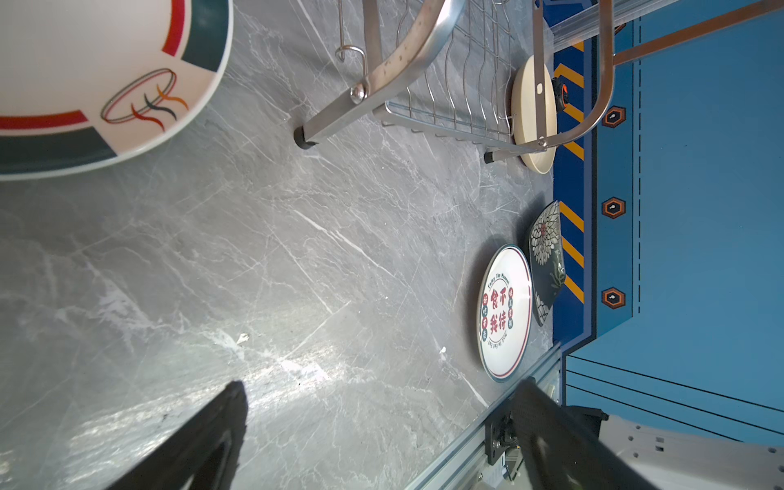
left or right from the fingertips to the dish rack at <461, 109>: Right
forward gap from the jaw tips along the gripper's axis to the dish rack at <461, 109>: 13.7 in
